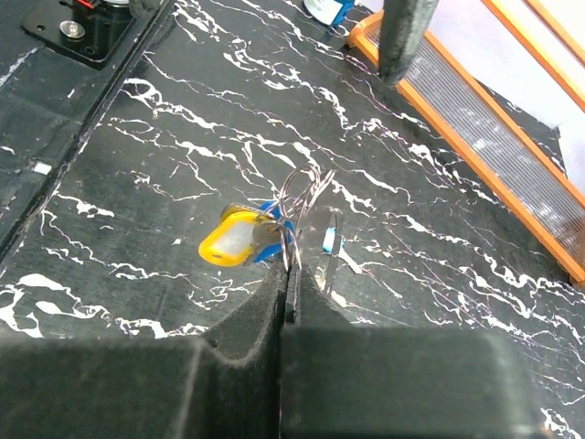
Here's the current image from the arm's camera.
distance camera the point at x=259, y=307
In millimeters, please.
97 mm.
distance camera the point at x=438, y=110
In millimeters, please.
576 mm.
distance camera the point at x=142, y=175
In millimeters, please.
343 mm.
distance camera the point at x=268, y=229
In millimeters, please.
169 mm.
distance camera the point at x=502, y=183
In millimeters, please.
551 mm.
